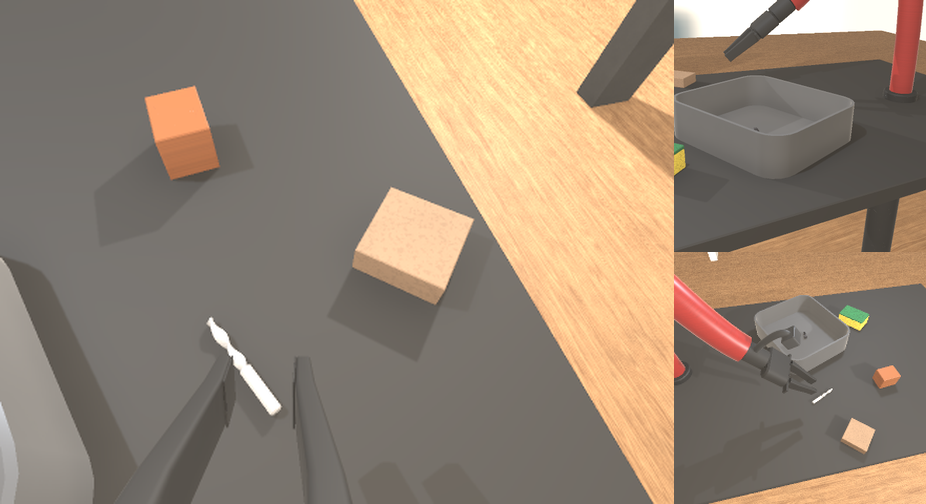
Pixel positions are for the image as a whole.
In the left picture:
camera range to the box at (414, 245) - 30.2 centimeters
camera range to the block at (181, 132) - 32.2 centimeters
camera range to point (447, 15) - 174.1 centimeters
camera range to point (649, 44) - 128.5 centimeters
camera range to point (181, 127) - 32.6 centimeters
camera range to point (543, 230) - 118.2 centimeters
